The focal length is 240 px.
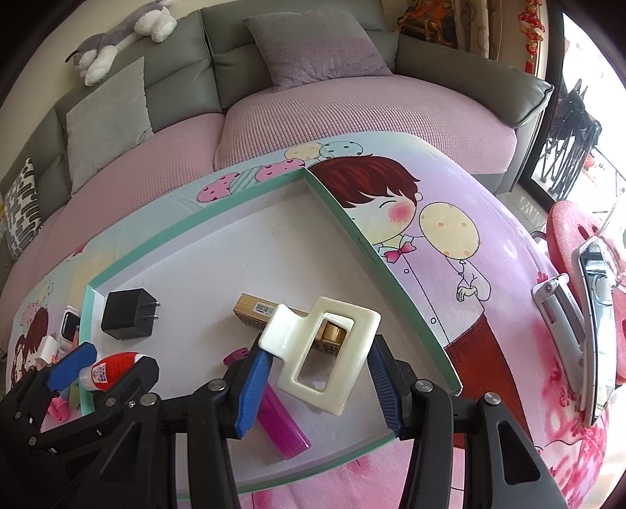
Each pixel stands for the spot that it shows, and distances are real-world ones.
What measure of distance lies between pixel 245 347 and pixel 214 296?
0.197 feet

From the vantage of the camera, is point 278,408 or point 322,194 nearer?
point 278,408

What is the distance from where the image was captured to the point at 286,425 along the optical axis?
127 millimetres

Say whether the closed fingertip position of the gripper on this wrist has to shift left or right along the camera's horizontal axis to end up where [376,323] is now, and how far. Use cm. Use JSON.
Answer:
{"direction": "right", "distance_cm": 2.6}

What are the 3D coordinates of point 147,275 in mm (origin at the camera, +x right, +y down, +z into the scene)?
(-186, -1, 216)

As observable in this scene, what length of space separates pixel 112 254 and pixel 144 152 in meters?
0.429

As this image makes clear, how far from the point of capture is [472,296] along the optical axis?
156 millimetres

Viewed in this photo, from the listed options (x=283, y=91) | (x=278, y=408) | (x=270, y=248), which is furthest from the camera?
(x=283, y=91)

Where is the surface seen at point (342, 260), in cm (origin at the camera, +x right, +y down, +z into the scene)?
(2.0, -1.3, 19.5)

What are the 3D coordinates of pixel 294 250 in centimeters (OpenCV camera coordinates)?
(-2.0, -2.2, 20.6)

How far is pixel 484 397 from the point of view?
0.062 meters

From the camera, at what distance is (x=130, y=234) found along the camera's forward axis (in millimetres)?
267

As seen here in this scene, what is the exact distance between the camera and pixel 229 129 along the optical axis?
0.459m

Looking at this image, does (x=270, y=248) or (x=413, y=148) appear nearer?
(x=270, y=248)

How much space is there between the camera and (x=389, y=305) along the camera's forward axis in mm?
166

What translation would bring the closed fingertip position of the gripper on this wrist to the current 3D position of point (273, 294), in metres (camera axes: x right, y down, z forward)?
(-0.035, -0.022, 0.057)

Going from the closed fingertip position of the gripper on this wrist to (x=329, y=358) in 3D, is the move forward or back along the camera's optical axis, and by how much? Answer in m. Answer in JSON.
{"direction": "forward", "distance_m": 0.025}

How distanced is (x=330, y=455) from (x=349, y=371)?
2.94 inches

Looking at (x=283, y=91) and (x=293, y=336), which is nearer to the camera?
(x=293, y=336)

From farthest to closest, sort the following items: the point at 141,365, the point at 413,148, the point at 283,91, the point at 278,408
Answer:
the point at 283,91
the point at 413,148
the point at 278,408
the point at 141,365

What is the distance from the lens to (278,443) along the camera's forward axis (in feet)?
0.399

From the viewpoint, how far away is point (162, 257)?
0.221 meters

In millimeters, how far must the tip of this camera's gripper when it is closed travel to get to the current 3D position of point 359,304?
55

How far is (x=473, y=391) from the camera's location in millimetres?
123

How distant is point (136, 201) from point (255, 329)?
38.8cm

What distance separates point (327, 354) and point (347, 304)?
57mm

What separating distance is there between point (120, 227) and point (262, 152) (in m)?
0.274
